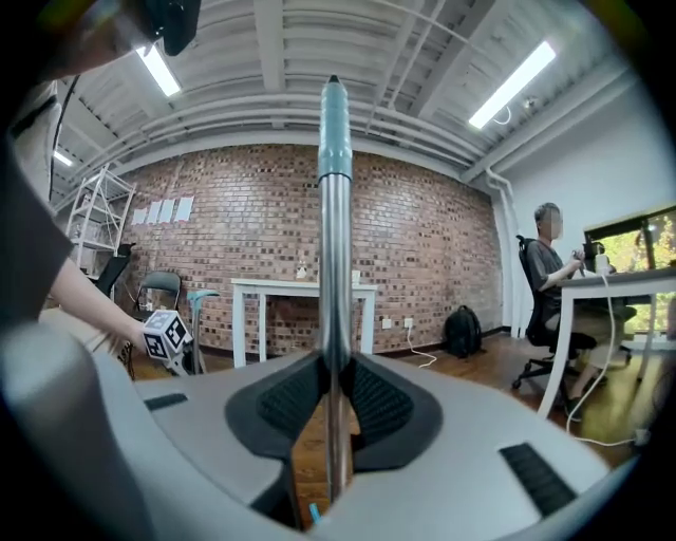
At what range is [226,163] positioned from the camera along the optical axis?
146.5cm

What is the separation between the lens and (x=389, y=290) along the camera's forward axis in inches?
60.95

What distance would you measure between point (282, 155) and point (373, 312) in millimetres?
1899

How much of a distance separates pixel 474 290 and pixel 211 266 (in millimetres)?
3153

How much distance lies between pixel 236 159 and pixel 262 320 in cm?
185.1

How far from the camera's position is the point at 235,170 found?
1.470 metres

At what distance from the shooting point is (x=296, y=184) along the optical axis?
5.088 feet

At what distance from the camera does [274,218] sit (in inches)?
57.98

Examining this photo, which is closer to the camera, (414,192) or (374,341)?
(374,341)

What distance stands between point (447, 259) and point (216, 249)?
2.582 m

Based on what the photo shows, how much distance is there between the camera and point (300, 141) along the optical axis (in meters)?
1.629

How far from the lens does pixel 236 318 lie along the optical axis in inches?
30.47

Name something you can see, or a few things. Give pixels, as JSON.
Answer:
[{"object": "metal broom handle", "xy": [335, 265]}]

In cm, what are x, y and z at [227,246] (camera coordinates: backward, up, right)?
(-137.1, 20.8, -105.8)

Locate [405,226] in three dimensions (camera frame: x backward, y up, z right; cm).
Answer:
(-167.4, 46.5, 77.3)

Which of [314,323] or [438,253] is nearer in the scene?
[314,323]

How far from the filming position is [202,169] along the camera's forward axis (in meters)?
1.410

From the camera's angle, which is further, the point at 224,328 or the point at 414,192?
the point at 414,192
